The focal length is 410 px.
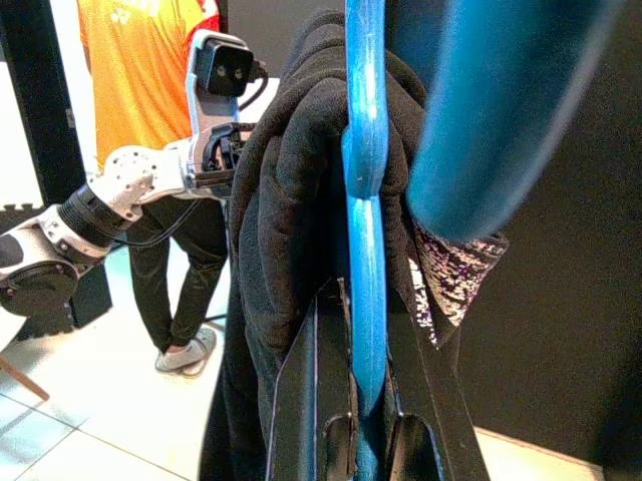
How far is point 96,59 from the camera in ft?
3.38

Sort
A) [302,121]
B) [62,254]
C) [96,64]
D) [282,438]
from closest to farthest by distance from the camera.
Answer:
1. [282,438]
2. [302,121]
3. [62,254]
4. [96,64]

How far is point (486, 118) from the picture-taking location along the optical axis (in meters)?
0.08

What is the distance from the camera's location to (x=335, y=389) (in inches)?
2.62

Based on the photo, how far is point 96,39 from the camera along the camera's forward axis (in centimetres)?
101.2

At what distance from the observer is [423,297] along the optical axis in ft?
0.37

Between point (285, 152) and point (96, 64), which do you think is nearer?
point (285, 152)

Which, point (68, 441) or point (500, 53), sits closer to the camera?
point (500, 53)

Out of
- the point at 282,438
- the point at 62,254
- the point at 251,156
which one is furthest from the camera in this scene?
the point at 62,254

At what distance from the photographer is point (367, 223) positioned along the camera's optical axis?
71mm

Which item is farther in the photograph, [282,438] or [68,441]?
[68,441]

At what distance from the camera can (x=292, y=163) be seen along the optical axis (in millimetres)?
87

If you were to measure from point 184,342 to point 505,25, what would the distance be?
146.7 cm

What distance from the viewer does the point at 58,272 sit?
1.190 ft

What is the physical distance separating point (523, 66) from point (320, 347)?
61 mm

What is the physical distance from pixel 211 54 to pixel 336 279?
0.30 metres

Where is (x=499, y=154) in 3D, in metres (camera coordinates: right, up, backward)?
(0.033, 0.015, -0.076)

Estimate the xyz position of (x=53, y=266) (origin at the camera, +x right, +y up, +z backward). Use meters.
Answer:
(-0.239, -0.026, -0.361)

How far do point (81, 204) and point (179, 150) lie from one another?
10.1 centimetres

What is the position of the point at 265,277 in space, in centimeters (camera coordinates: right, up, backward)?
(-1.3, -1.0, -9.6)

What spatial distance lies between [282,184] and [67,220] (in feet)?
1.16

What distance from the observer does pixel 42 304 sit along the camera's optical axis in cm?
37.2

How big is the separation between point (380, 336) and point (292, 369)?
0.055 feet
